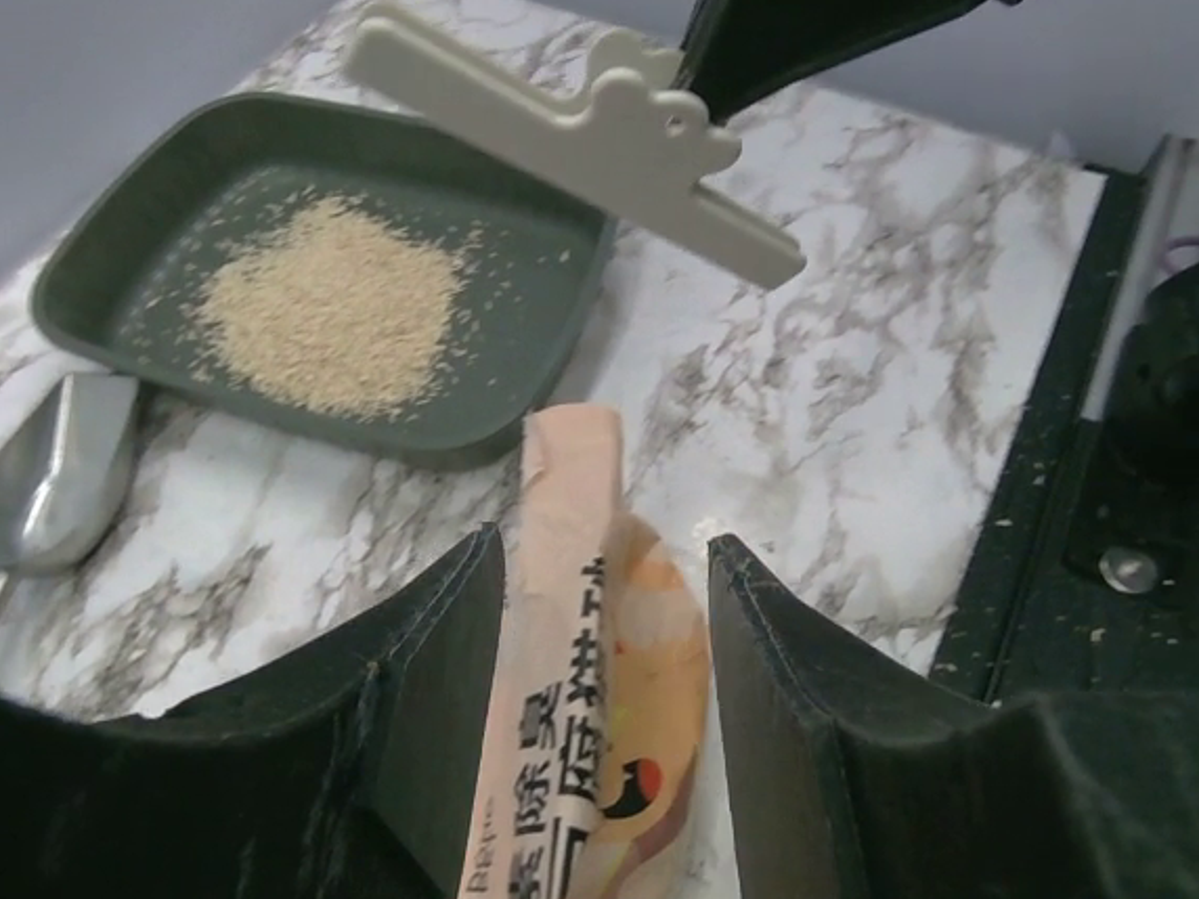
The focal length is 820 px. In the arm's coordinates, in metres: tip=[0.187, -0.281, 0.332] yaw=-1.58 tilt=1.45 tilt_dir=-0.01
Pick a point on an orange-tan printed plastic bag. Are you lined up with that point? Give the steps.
Orange-tan printed plastic bag: at (594, 732)
Spot straight below the gripper: (634, 787)
Error right in the picture ≈ -0.011 m
Error up in the picture ≈ 0.005 m
Picture right, in the arm's axes = (cos(yaw), sin(yaw)) = (cos(-1.58), sin(-1.58)) = (-0.009, -1.000)
Picture up, in the arm's axes = (-sin(yaw), cos(yaw)) = (1.000, -0.009)
Move = error right × picture right + error up × picture up = -0.011 × (-0.009, -1.000) + 0.005 × (1.000, -0.009) = (0.005, 0.011) m
Goal = tip + move = (0.187, -0.281) + (0.005, 0.011) = (0.192, -0.270) m
Distance to move = √(0.005² + 0.011²) = 0.012 m
Lined up (within 0.02 m)? 0.012 < 0.02, so yes
